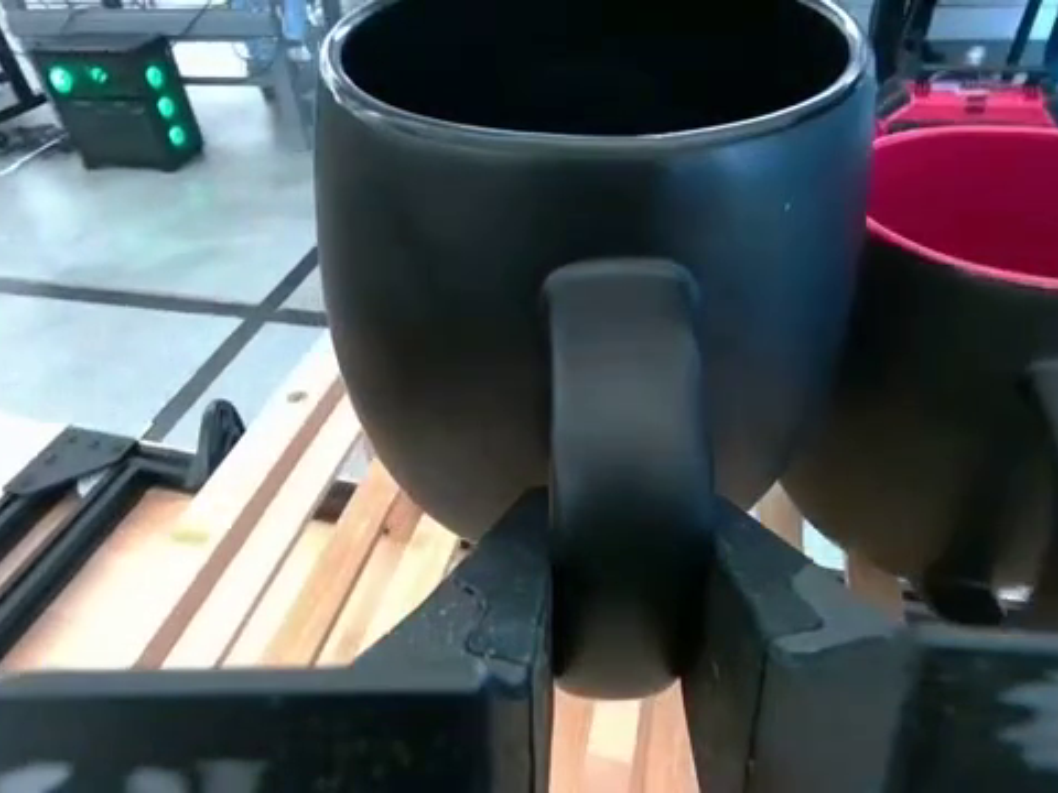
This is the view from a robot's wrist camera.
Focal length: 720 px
At full length, the handle at <631, 450> measures close to 0.056 meters.
The z-distance from the camera to the handle at <631, 450> is 0.080 meters.
In the real scene, the handle at <631, 450> and the black mug at <591, 157> are separated by 0.040 meters, point to point.
The real width of the handle at <631, 450> is roughly 0.018 meters.
